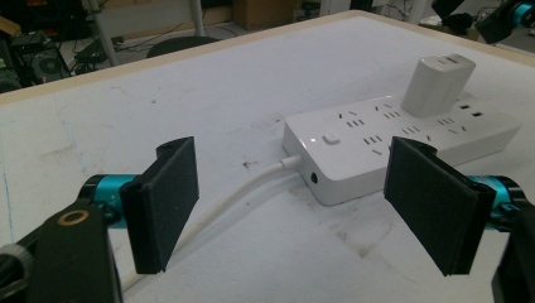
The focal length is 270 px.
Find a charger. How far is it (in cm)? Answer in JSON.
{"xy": [437, 82], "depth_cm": 23.7}
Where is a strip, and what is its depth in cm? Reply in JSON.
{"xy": [380, 130], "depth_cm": 24.1}
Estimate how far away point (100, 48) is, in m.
1.898
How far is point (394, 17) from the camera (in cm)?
243.7
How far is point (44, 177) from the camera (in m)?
0.229
